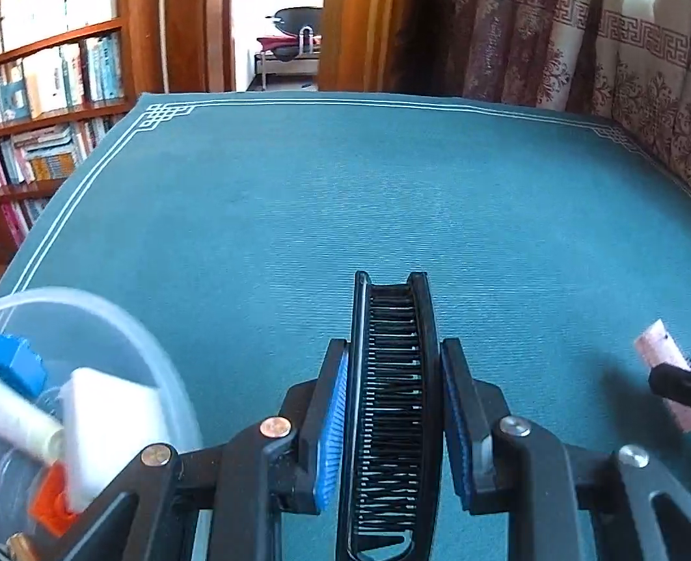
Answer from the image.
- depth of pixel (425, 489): 8.8 cm
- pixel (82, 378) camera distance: 14.4 cm
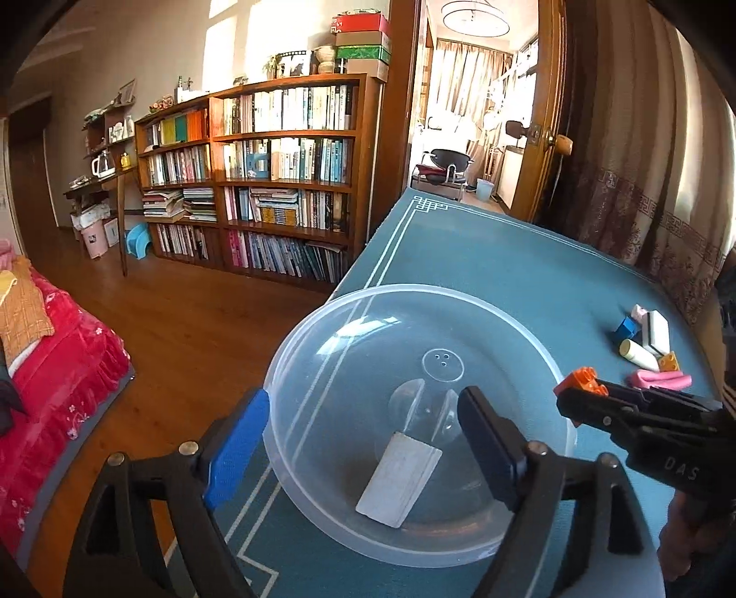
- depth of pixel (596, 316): 30.3 cm
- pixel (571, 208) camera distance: 72.7 cm
